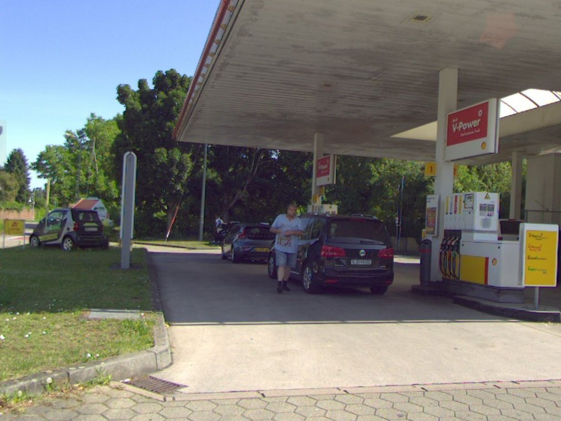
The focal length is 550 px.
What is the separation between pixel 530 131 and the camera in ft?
63.8

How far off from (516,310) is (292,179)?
3193 cm

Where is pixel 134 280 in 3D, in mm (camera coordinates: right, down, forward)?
(-2745, 1264, 10086)

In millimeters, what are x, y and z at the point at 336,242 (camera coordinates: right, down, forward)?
(1087, 605, 10593)

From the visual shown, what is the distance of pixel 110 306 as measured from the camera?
7287 millimetres

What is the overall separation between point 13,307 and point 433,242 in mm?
8503

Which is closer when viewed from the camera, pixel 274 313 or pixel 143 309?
pixel 143 309

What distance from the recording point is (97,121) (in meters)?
55.9

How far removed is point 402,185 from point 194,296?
2741 cm

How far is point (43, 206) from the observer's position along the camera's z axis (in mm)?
17732

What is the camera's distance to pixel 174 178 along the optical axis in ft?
119

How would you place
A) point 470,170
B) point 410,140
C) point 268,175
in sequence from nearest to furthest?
point 410,140 < point 470,170 < point 268,175

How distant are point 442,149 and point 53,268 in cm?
882

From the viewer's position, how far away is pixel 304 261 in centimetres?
1108

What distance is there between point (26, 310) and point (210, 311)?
264 centimetres

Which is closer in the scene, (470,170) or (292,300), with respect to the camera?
(292,300)

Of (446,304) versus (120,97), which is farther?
(120,97)

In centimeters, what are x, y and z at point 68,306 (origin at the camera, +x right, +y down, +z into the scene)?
(-286, 124, 724)

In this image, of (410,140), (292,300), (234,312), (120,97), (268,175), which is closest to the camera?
(234,312)

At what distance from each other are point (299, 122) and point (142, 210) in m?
21.9

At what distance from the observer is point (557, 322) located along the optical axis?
27.6 ft

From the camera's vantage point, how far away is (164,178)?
1436 inches

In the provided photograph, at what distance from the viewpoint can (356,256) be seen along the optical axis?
10.7 metres
